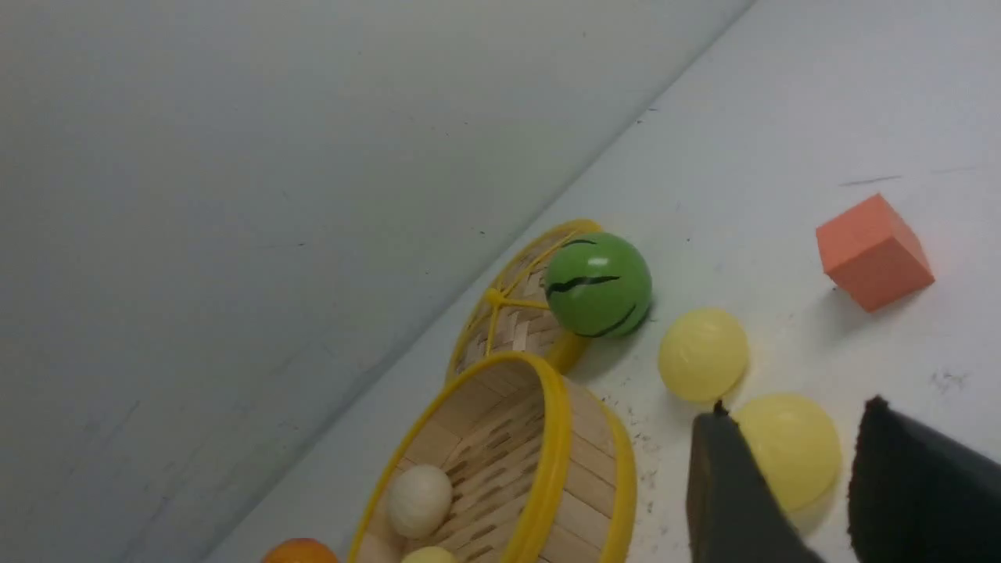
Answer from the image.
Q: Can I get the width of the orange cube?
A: Approx. 1.7 inches
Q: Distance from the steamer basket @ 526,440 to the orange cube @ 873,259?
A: Approx. 9.8 inches
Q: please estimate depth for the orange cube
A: Approx. 12.6 inches
